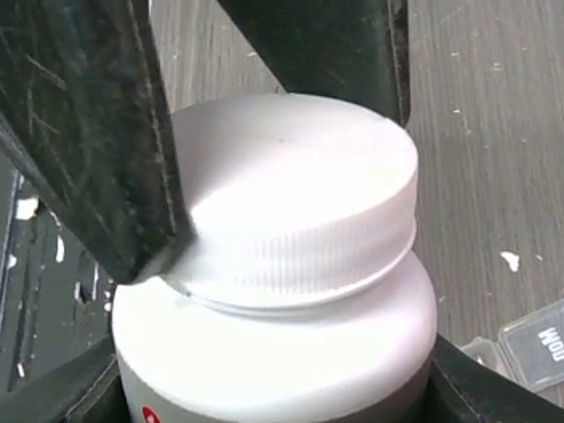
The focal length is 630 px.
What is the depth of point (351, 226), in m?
0.077
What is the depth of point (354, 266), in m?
0.080
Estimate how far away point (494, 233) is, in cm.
29.8
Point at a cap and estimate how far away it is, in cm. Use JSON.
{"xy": [297, 183], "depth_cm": 8.1}
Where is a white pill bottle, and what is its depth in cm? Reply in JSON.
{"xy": [274, 353], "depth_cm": 8.3}
